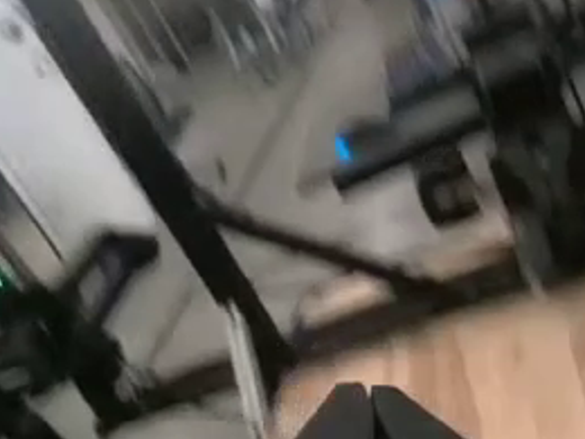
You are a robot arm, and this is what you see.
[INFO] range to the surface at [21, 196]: 4.10 m
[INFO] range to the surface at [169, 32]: 4.48 m
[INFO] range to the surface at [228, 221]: 0.79 m
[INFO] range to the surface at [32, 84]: 3.99 m
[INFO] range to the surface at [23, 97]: 3.99 m
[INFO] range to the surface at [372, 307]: 0.86 m
